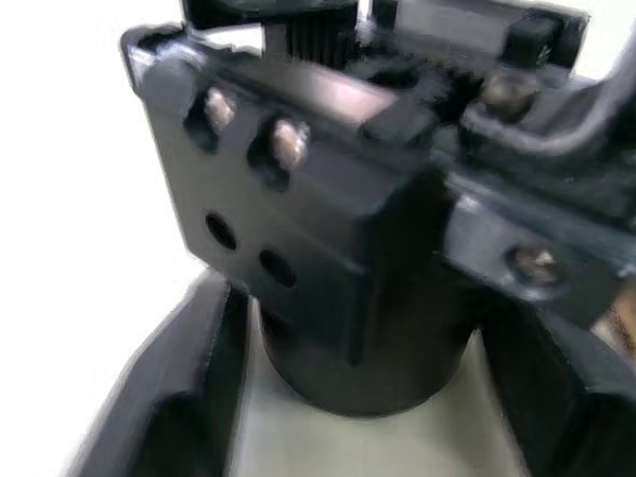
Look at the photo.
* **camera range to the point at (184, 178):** 2.6 in.
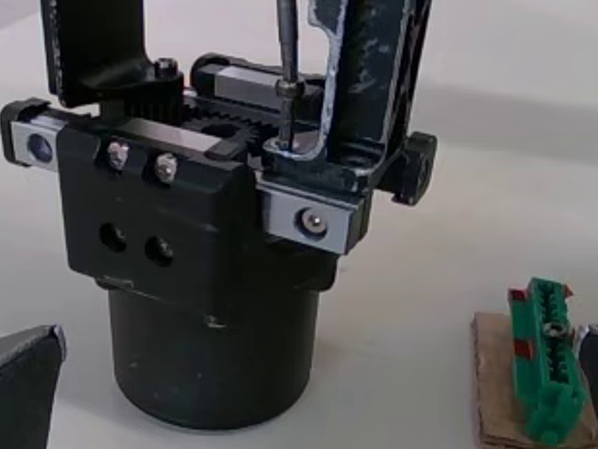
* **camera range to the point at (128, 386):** 6.7 in.
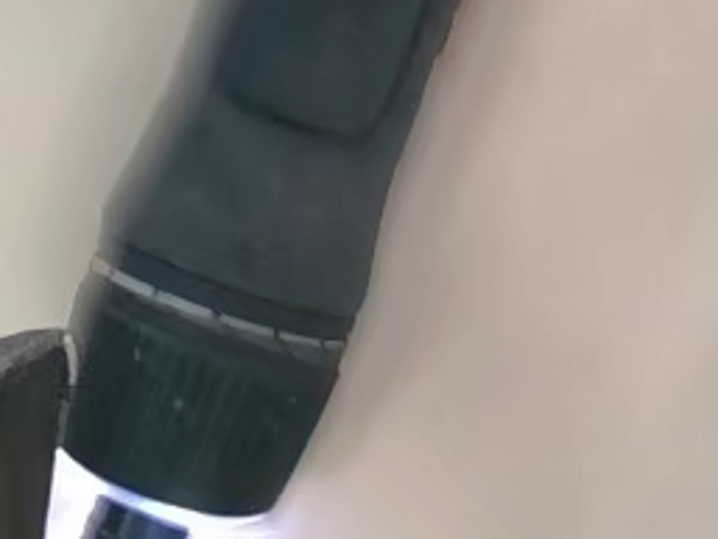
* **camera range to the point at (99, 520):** 6.1 in.
